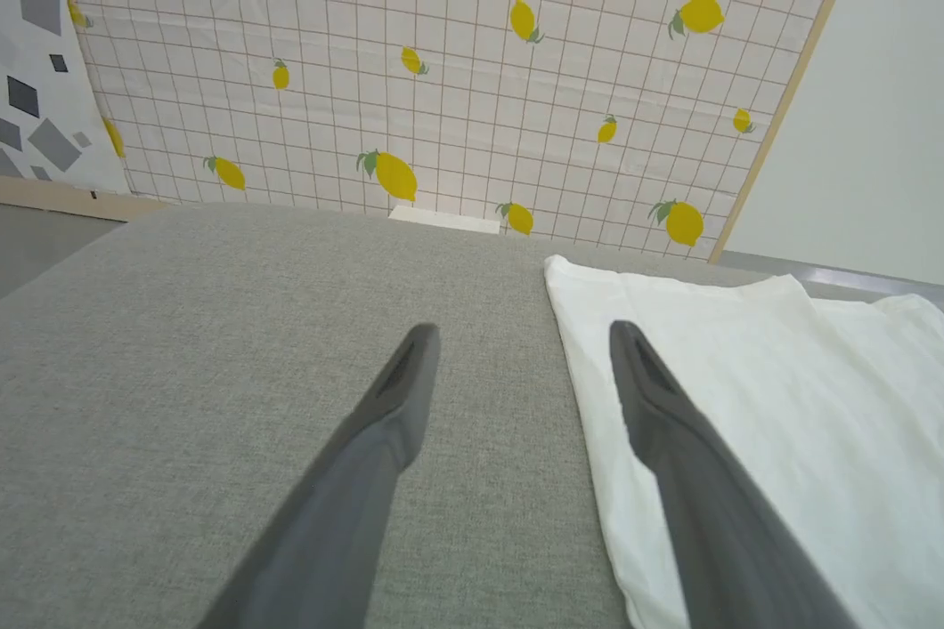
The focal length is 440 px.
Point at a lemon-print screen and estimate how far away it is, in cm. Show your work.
Position in the image: (437, 89)
Opposite edges: (118, 130), (771, 130)
Size in the image = 771 − 118 = 653 px
Actual size ≈ 126.7 cm
Depth = focal length × actual size / size in the image = 440 × 126.7 / 653 = 85.4 cm
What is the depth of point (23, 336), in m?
0.229
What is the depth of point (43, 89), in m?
0.803
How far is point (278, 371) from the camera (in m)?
0.230
